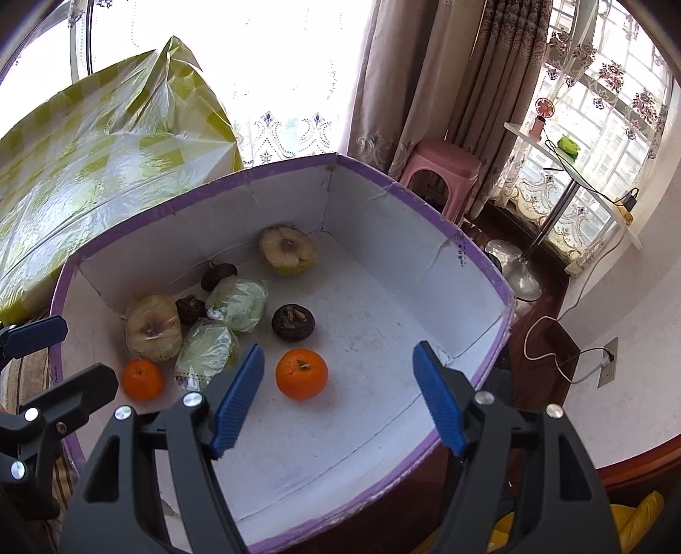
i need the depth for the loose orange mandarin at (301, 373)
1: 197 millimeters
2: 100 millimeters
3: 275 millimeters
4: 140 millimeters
1: 197 millimeters
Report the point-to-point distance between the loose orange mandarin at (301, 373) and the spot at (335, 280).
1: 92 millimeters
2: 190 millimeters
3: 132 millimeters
3: 132 millimeters
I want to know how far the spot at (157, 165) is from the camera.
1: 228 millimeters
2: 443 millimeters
1: 228 millimeters
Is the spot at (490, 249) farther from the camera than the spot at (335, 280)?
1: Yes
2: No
1: Yes
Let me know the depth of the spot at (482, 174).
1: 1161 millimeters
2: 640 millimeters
1: 1161 millimeters
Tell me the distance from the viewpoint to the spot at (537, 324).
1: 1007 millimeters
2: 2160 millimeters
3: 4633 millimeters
1: 1007 millimeters
